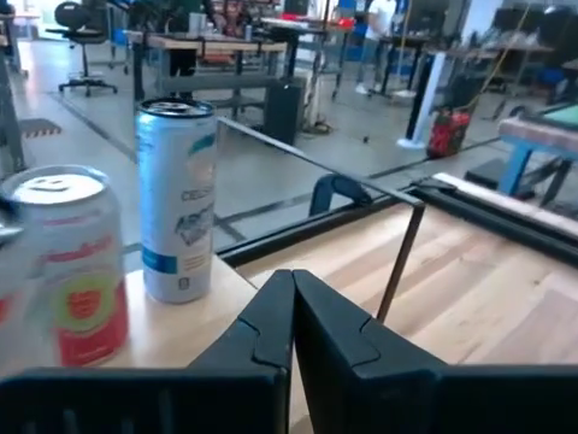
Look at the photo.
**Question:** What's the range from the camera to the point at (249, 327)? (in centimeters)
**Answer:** 7.0 cm.

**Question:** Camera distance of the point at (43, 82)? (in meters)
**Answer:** 4.549 m.

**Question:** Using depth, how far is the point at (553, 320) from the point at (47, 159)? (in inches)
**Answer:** 125.7 in.

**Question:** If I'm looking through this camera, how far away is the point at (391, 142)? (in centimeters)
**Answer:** 431.6 cm.

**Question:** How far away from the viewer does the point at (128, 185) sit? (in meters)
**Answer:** 2.621 m.

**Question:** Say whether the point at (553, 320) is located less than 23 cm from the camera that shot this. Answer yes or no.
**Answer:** No.

